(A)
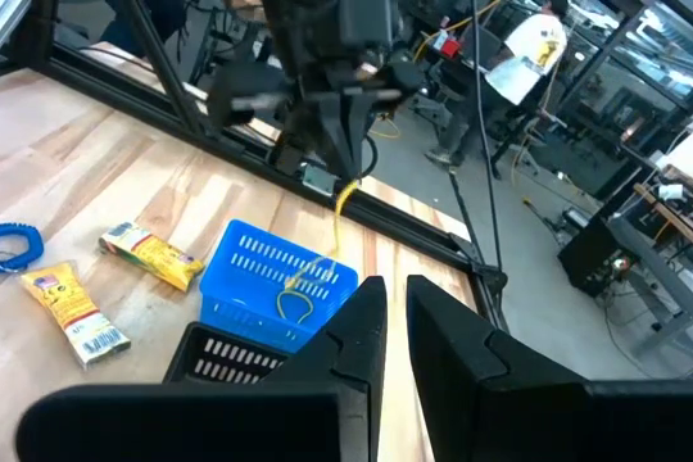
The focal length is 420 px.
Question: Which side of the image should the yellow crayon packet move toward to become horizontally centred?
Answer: Right

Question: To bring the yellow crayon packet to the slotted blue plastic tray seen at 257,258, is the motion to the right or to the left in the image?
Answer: Right

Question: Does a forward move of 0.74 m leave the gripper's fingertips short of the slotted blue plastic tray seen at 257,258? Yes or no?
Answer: No

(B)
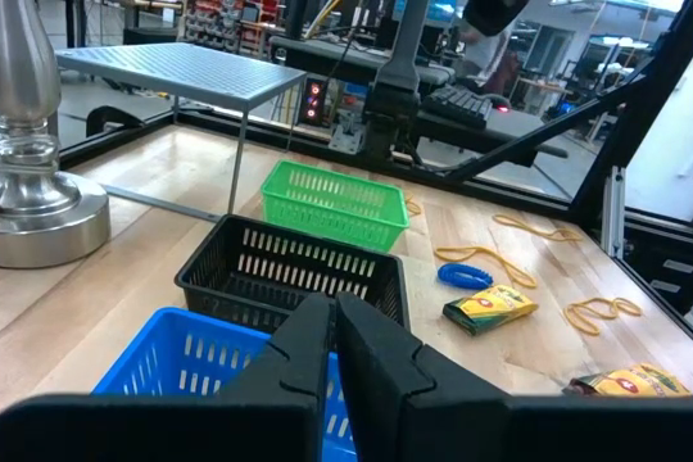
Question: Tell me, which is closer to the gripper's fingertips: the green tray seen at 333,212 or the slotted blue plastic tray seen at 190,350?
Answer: The slotted blue plastic tray

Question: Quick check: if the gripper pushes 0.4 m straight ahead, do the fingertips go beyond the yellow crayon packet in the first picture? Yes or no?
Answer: Yes

